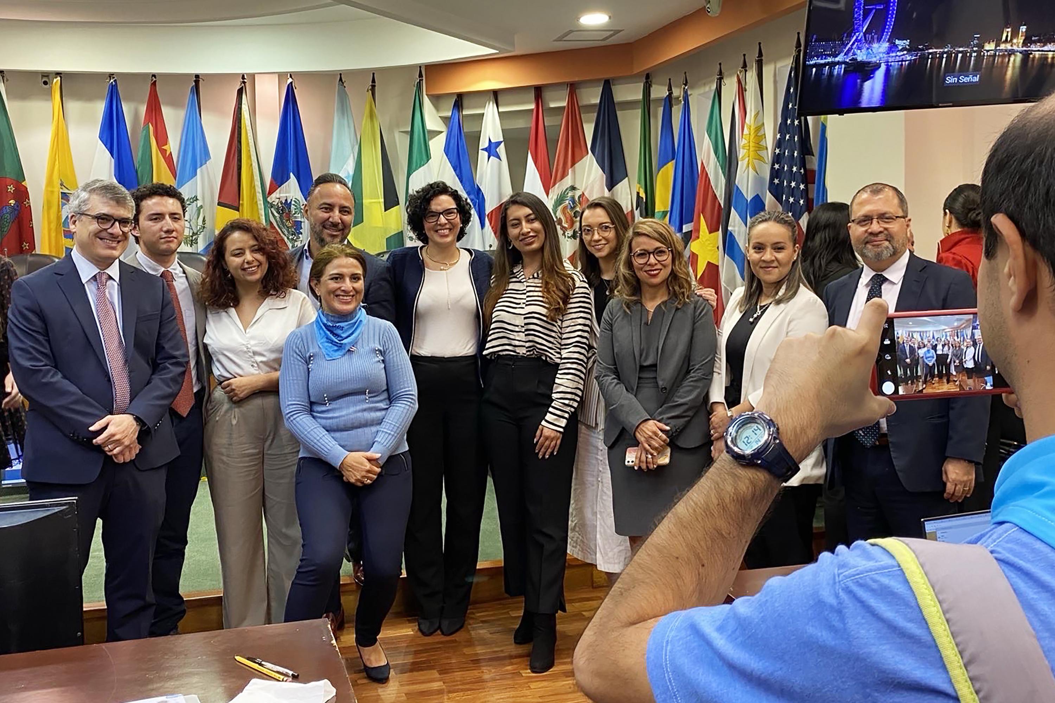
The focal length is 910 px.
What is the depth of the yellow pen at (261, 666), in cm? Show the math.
Edges: (234, 656), (293, 679)
Actual span parallel to the image plane ~ 10.4 cm
Span in the image = sqrt((293 - 234)**2 + (679 - 656)**2) = 63 px
Distance = focal length * actual span / span in the image = 910 * 10.4 / 63 = 150.2 cm
